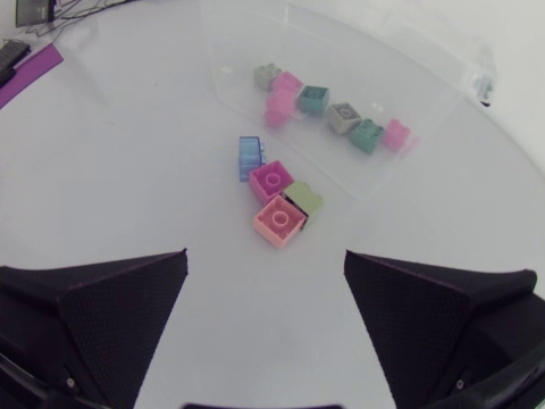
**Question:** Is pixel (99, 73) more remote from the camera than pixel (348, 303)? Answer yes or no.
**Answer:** Yes.

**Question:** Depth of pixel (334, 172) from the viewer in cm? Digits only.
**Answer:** 26

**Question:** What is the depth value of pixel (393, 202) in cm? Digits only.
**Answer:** 26

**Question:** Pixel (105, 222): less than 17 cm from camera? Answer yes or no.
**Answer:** No.

